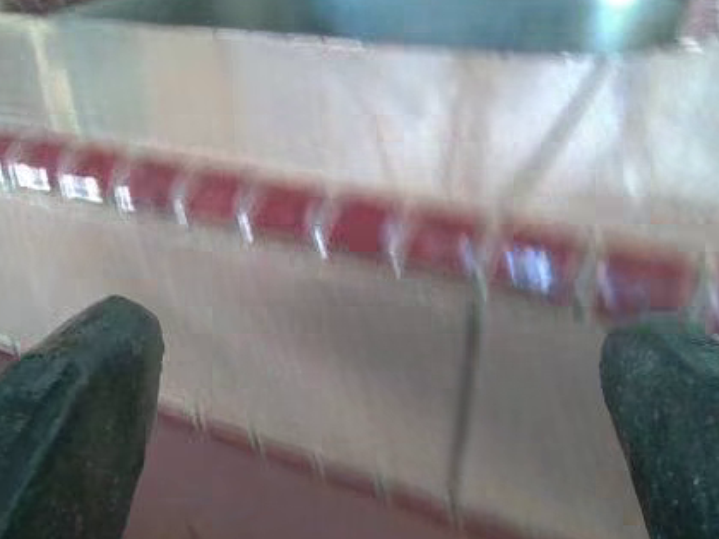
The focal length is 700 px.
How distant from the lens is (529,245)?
0.140 meters

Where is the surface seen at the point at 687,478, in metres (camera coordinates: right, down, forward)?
(0.038, 0.024, 0.080)

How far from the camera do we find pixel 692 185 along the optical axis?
16.1cm

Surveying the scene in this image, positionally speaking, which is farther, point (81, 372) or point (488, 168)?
point (488, 168)

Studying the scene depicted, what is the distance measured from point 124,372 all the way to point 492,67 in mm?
208

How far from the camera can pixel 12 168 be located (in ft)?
0.612

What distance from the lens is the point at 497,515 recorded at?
6.69 inches

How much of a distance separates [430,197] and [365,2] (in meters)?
0.513

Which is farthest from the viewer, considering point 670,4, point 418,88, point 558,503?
point 670,4

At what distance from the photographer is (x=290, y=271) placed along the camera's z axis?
0.158 metres

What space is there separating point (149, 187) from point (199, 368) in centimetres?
5.3

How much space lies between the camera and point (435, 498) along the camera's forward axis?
17.7cm

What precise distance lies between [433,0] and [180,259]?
49.0 centimetres

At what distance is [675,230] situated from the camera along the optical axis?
0.142 metres

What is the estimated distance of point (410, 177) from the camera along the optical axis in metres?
0.166

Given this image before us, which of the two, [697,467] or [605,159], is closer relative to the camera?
[697,467]

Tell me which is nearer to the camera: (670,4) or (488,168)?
(488,168)

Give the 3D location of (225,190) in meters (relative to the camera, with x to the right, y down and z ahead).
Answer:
(-0.032, -0.019, 0.166)

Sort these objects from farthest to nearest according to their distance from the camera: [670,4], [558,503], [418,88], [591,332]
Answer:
[670,4], [418,88], [558,503], [591,332]

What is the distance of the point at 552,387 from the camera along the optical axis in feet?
0.469

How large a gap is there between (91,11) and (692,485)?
1.717 ft

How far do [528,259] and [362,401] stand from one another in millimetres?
56

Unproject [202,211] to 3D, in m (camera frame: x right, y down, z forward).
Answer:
(-0.037, -0.014, 0.164)
